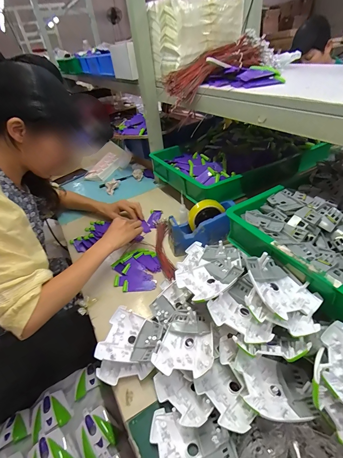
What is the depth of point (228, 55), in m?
0.600
